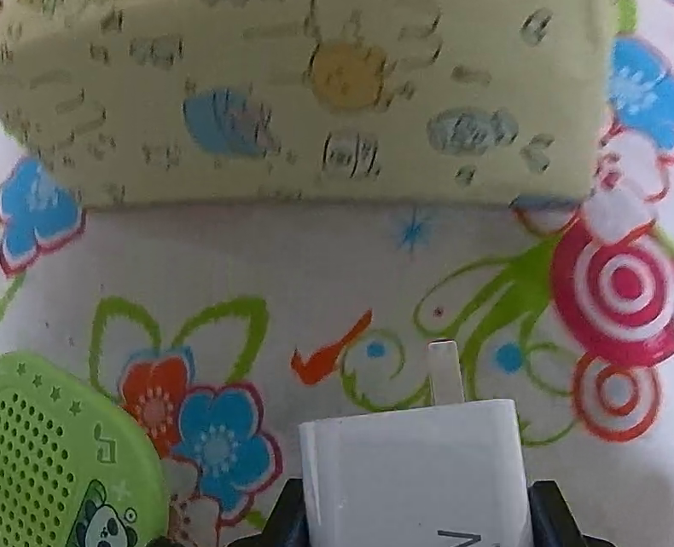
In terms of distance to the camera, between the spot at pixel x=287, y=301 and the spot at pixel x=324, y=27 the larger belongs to the spot at pixel x=287, y=301.
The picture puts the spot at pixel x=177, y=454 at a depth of 163mm.
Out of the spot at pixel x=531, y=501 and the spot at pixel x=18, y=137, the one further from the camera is the spot at pixel x=18, y=137.
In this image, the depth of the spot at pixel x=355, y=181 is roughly 169mm.
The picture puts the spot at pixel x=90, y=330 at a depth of 193mm.
